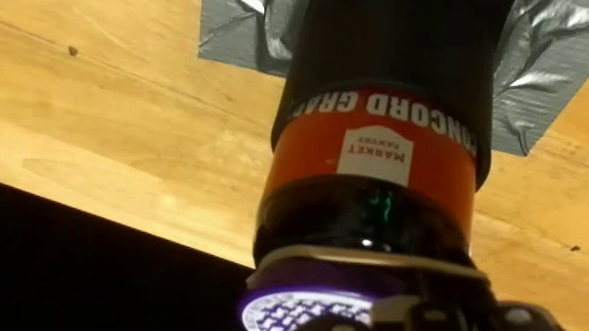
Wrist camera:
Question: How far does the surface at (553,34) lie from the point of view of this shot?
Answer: 25.7 cm

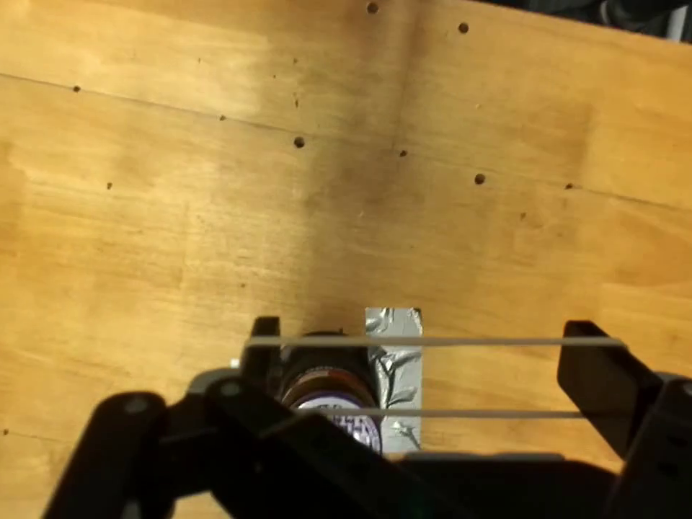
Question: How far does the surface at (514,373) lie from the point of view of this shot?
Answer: 47.0 cm

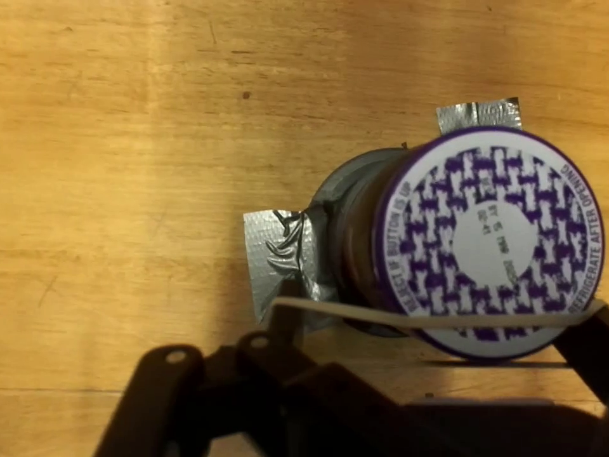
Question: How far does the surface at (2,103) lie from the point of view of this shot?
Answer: 25.8 cm

